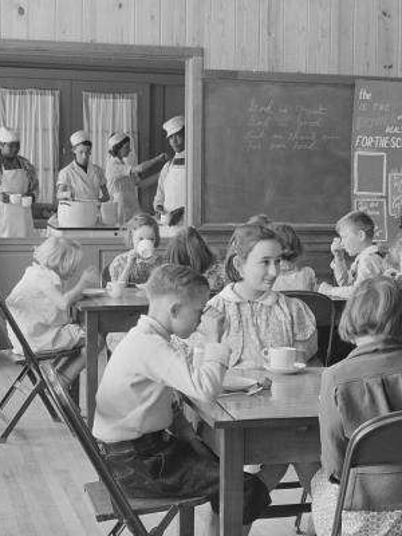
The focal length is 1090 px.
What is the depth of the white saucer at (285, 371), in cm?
303.9
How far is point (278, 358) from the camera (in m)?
3.020
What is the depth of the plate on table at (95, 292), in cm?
515.6
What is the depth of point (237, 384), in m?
2.791
